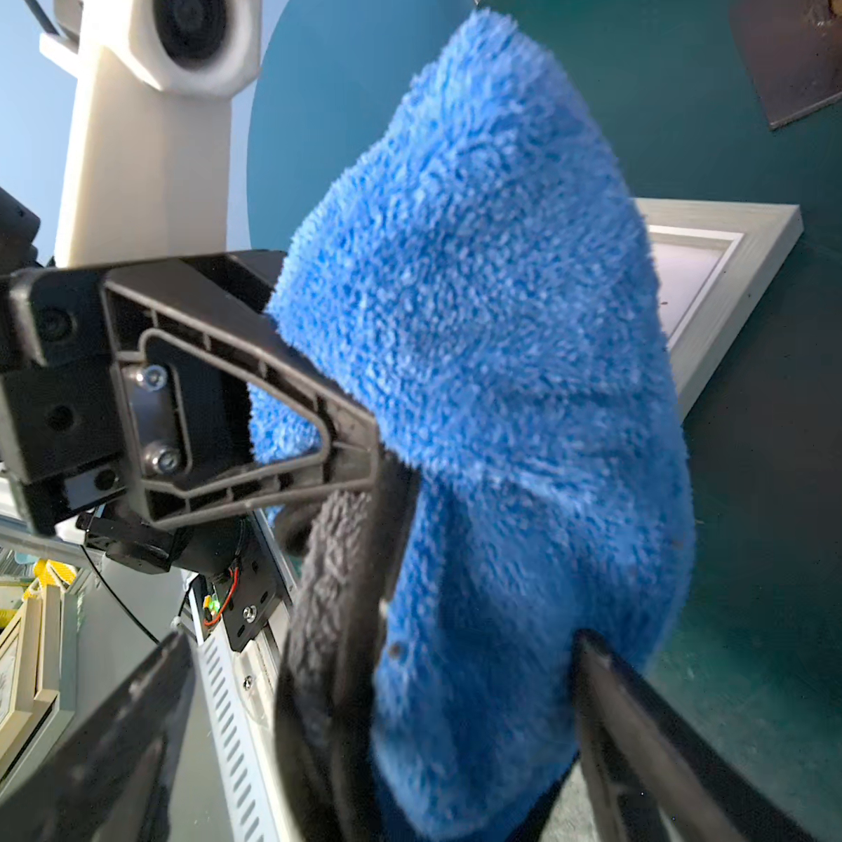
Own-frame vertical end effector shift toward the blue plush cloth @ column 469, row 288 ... up
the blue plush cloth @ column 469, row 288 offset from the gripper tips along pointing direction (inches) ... 0.7
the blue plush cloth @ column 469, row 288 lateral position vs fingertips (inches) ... right: 0.7
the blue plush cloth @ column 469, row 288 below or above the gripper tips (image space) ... above
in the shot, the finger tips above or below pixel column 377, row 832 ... above
